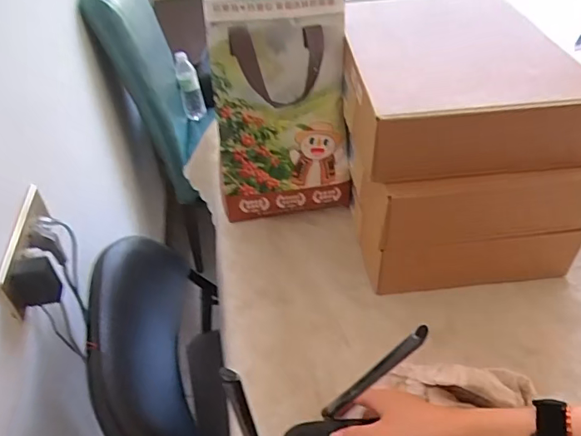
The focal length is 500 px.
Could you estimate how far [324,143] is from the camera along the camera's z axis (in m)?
0.698

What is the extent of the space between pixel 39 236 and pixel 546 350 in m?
0.659

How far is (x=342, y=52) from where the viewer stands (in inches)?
26.00

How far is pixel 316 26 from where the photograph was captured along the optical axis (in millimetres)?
646

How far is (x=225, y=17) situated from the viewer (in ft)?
2.043

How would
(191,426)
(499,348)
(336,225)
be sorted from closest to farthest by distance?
(499,348), (191,426), (336,225)

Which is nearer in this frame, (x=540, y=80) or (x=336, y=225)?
(x=540, y=80)

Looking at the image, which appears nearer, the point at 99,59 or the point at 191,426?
the point at 191,426

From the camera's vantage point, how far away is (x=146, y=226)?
140.8cm

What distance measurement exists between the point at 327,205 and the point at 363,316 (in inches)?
7.67

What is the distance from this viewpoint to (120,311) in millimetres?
673

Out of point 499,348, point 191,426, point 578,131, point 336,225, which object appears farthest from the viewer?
point 336,225

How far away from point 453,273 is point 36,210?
1.896 ft

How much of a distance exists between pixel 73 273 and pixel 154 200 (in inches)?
27.17

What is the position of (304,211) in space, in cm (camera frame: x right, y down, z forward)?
(2.1, -0.9, 75.2)

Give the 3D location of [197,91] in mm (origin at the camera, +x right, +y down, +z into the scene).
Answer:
(-289, -395, 1546)

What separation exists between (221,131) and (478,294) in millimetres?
407

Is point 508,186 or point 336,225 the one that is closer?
point 508,186

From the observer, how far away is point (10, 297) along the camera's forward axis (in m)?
0.599

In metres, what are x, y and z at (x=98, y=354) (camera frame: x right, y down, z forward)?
(-0.233, 0.165, 0.603)

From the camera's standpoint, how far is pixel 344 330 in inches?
23.90

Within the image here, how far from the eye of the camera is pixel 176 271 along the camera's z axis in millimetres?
864

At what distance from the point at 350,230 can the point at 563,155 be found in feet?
1.009
